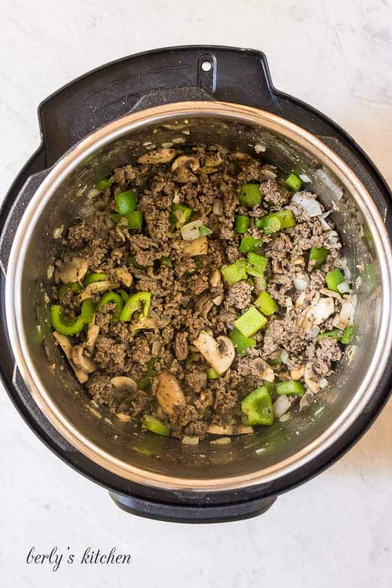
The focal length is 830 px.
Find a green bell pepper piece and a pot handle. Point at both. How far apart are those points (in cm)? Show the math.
Green bell pepper piece: at (68, 322), depth ≈ 59.4 cm
Pot handle: at (153, 89), depth ≈ 53.4 cm
Offset across the image ≈ 16.4 cm
Depth offset = 59.4 − 53.4 = 6.0 cm
Distance = √(offset across the image² + depth offset²) = √(16.4² + 6.0²) = 17.5 cm
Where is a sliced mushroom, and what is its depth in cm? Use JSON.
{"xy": [68, 355], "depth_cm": 59.0}
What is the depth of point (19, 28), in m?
0.608
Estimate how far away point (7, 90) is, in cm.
60.9
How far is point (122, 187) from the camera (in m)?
0.594
